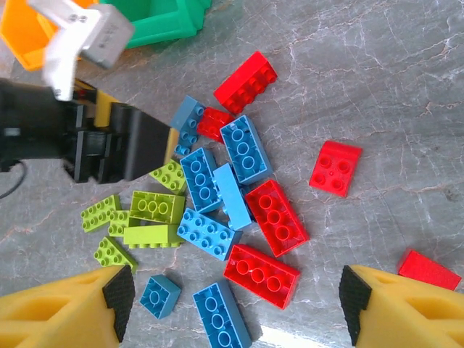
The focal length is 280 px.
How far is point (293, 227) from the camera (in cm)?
25.8
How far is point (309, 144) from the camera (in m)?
0.277
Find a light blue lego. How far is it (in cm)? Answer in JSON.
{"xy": [216, 306], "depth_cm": 27.7}
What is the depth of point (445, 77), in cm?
23.5
